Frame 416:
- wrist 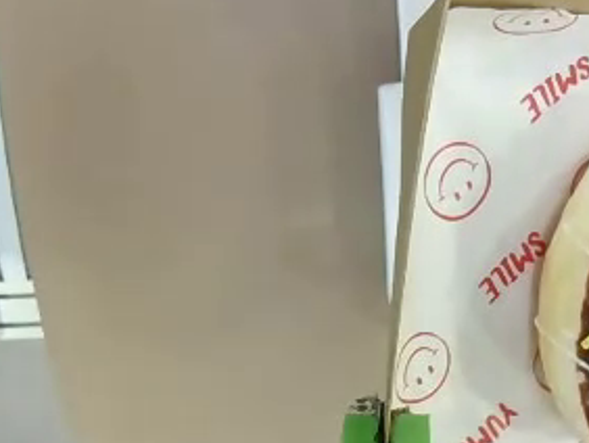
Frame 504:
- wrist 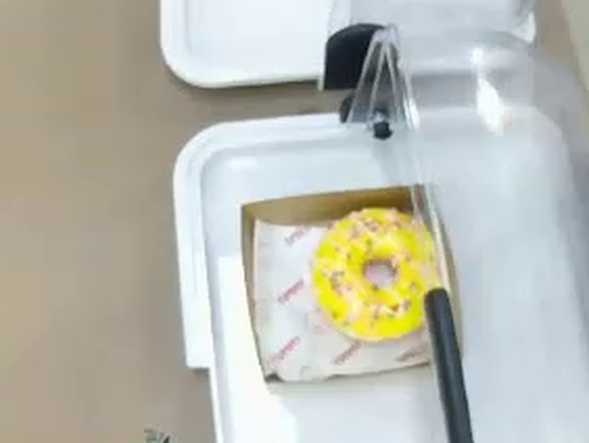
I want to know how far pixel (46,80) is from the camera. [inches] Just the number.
23.8

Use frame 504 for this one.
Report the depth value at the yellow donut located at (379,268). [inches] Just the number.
21.1

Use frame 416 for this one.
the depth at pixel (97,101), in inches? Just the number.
19.4

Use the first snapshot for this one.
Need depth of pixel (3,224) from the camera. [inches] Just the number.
26.3

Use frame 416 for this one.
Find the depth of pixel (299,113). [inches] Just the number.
19.3

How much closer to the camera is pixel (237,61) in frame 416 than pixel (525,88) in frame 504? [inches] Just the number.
3.7

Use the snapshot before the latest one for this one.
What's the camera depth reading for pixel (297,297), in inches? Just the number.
20.8

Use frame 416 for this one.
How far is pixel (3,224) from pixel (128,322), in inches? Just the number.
8.3

